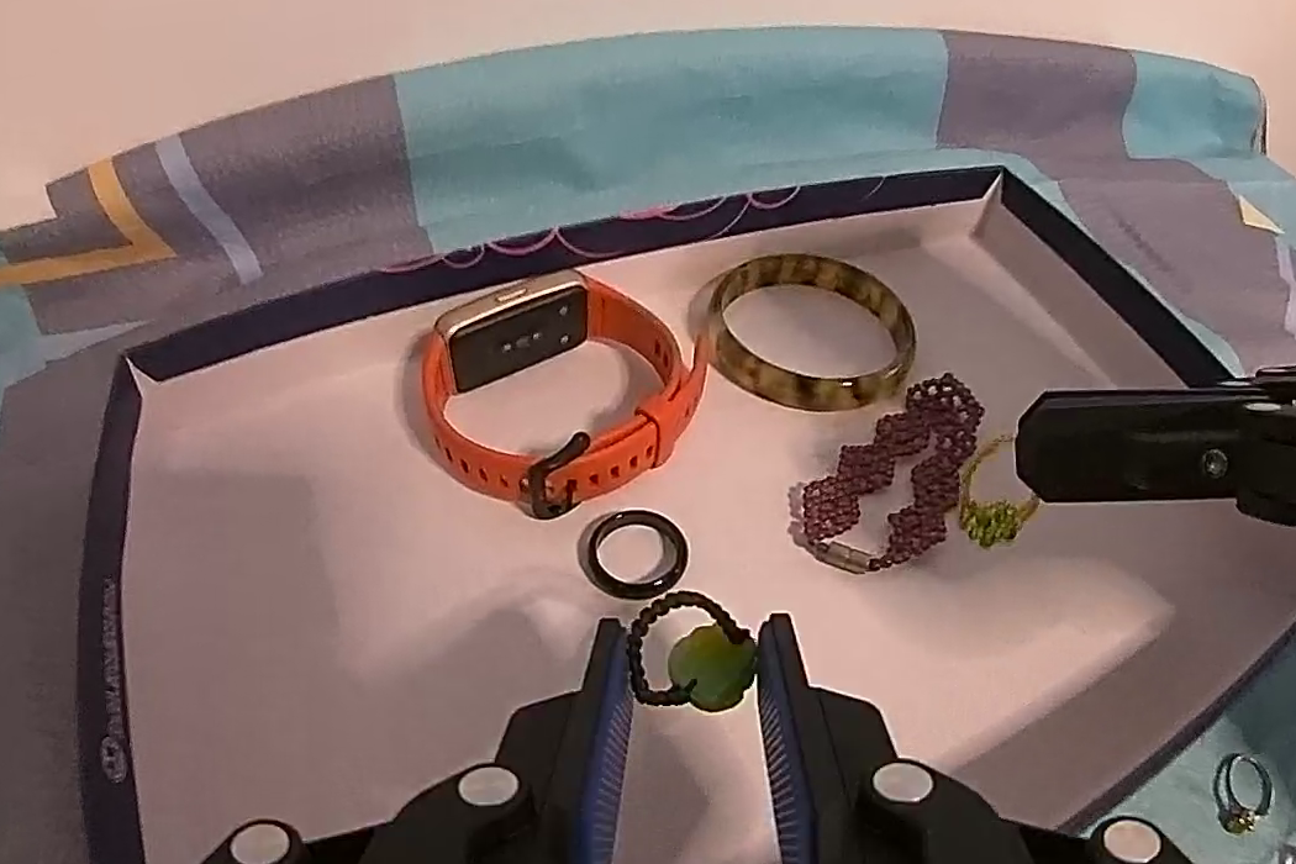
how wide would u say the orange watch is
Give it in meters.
Approx. 0.067 m.
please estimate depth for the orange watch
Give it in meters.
Approx. 0.189 m.
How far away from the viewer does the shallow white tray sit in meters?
Approx. 0.152 m.
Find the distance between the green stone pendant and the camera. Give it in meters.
Approx. 0.129 m.
